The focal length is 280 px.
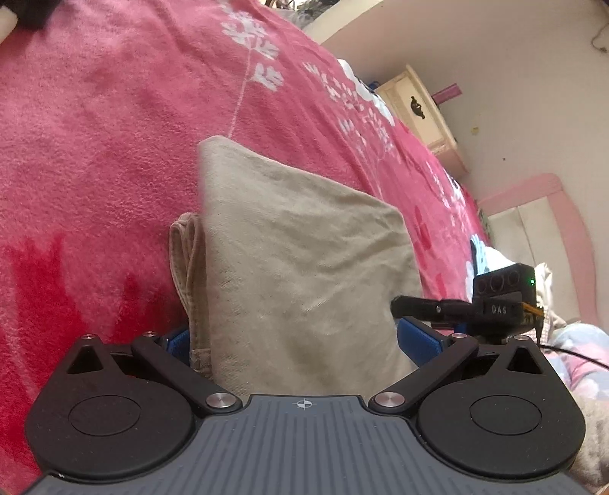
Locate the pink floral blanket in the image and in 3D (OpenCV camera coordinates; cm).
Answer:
(95, 152), at (-10.4, -5.3, 11.0)

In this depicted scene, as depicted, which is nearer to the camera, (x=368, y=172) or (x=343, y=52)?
(x=368, y=172)

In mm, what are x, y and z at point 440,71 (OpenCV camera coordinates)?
(779, -1075, 1281)

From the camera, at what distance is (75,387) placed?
51mm

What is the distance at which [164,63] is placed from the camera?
15.3 cm

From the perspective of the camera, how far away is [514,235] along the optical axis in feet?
3.620

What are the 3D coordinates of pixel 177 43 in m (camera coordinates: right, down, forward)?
(-0.099, -0.168, 0.164)

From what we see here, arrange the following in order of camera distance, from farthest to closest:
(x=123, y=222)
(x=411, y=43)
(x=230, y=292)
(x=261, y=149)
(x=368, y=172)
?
(x=411, y=43)
(x=368, y=172)
(x=261, y=149)
(x=123, y=222)
(x=230, y=292)

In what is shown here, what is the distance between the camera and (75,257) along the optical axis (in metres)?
0.094

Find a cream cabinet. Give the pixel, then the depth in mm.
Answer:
(418,110), 1151 mm

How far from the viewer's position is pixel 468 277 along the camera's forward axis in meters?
0.624

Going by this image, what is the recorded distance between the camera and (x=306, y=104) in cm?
26.1

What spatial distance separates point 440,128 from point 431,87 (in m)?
0.543

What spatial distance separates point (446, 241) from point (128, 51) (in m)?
0.585

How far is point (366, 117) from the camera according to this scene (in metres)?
0.393

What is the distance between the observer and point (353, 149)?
30.9 centimetres

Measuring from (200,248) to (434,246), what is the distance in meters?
0.447

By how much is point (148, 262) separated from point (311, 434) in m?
0.106

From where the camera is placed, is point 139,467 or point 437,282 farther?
point 437,282
